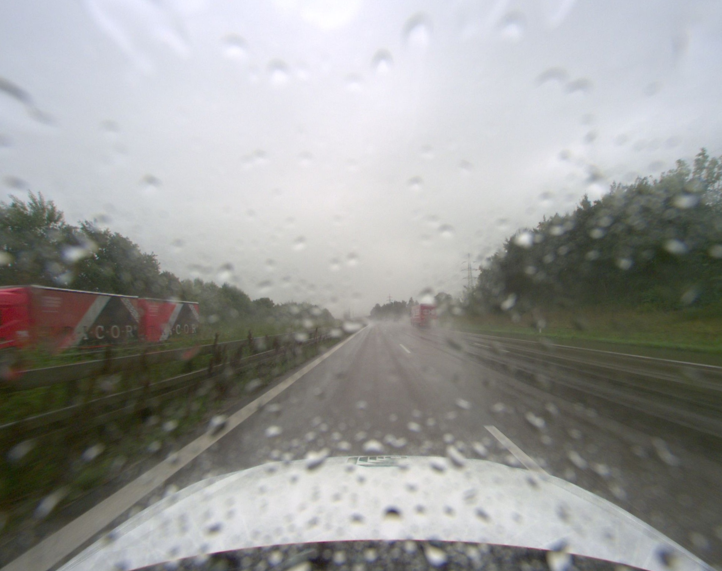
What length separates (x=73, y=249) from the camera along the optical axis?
137 feet

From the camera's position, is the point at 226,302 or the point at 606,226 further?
the point at 226,302

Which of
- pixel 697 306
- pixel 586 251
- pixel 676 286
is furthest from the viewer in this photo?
pixel 586 251

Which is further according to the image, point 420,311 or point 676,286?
point 420,311

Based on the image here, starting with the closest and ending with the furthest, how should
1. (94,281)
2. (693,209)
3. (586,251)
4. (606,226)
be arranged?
(693,209)
(606,226)
(586,251)
(94,281)

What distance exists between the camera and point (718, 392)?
6.78 metres

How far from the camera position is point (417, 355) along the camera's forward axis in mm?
55239

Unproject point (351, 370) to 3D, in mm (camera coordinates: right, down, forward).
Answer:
(-283, 2626, 11231)

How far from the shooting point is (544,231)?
135 feet

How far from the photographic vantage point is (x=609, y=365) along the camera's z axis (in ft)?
36.2

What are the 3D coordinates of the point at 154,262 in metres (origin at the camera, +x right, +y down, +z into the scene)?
(-27.23, -2.73, 49.89)

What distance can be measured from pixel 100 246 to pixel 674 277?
56.1m

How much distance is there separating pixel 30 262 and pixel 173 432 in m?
38.7

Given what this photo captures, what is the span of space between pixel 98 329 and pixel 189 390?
807 inches

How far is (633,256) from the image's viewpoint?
27.0 meters

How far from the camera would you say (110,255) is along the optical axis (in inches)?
1750

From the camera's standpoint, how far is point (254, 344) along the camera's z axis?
31.8 ft

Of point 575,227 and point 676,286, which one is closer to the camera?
point 676,286

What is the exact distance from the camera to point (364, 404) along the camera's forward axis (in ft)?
21.1

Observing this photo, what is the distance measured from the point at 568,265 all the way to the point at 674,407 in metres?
32.1

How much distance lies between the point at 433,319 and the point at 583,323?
2642cm

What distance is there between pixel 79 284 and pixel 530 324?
48467mm

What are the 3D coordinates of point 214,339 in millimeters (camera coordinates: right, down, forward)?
(-3604, 1336, 9083)
